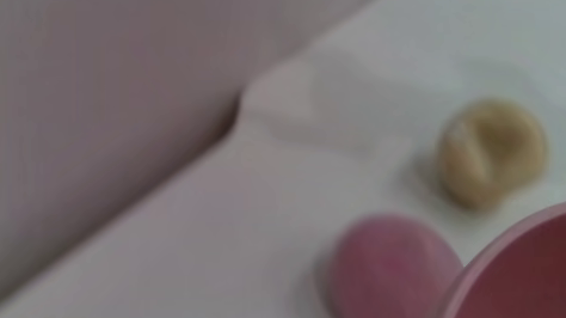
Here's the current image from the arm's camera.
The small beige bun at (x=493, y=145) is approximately 6 centimeters in width.
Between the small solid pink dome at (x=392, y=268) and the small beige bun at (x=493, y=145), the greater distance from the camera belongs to the small beige bun.
